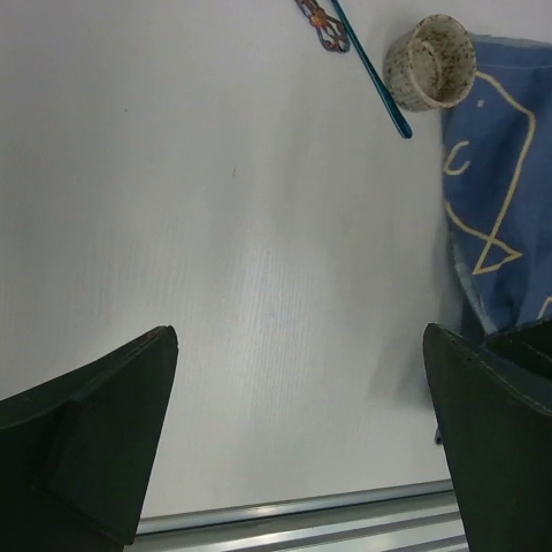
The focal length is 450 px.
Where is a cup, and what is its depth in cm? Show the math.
Location: (431, 60)
Edge pixels: (393, 96), (469, 39)
Apparent size = √((469 − 393)² + (96 − 39)²) = 95 px
True size ≈ 7.7 cm
Depth = focal length × true size ÷ apparent size = 450 × 7.7 ÷ 95 = 36.5 cm
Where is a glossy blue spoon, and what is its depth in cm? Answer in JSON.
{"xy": [388, 100], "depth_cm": 38.5}
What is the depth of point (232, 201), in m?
0.340
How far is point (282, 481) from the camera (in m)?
0.391
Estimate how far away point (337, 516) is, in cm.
42.4
